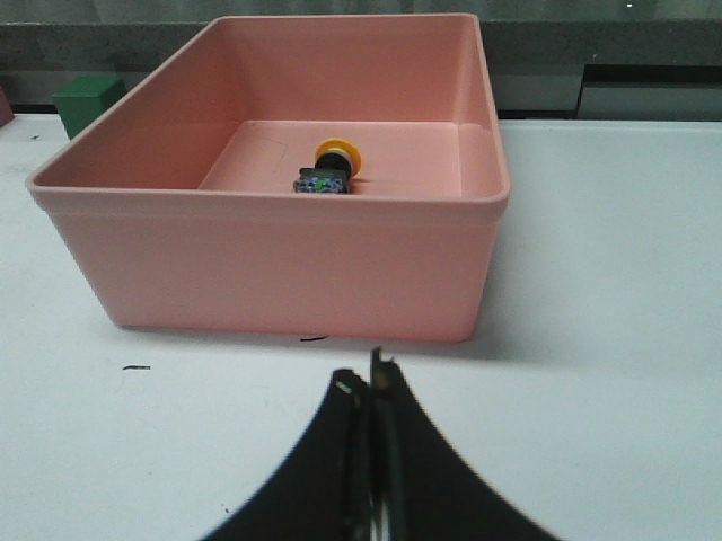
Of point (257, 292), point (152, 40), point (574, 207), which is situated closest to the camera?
point (257, 292)

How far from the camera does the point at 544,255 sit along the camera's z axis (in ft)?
1.250

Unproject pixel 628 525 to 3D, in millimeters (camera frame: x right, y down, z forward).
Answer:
(113, 112, 234)

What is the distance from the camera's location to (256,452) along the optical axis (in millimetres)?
269

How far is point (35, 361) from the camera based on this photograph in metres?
0.324

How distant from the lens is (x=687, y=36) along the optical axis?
0.486 metres

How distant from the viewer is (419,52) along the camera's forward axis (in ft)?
1.676

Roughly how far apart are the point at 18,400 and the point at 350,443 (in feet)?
0.943

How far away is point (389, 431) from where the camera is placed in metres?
0.086

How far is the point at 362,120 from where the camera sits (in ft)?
1.824

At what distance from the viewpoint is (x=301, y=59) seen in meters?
0.526

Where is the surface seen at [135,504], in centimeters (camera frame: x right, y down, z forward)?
(-9.9, 11.1, 25.1)

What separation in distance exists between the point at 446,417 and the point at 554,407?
2.17 inches

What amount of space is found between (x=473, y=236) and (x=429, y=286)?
0.039m

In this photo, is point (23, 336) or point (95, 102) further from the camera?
point (95, 102)

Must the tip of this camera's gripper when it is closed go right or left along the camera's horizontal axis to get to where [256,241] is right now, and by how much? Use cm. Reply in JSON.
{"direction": "left", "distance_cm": 5.4}

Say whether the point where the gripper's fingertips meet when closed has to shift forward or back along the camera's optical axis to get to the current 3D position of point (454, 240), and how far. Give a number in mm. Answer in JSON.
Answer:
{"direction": "forward", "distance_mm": 148}

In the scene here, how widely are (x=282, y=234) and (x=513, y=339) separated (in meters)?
0.147

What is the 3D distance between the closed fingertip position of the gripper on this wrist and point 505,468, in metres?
0.168

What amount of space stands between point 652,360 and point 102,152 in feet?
1.108

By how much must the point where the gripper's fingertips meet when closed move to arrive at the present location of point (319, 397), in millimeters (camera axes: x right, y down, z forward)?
(-23, 42, 177)

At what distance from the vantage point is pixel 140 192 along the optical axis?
0.880 feet

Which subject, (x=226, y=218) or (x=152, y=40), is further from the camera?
(x=152, y=40)

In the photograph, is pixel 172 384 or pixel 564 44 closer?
pixel 172 384

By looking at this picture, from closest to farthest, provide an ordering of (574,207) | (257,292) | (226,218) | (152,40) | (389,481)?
1. (389,481)
2. (226,218)
3. (257,292)
4. (574,207)
5. (152,40)

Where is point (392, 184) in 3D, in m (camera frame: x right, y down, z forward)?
(0.029, -0.061, 0.462)

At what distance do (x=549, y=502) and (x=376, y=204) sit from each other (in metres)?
0.151
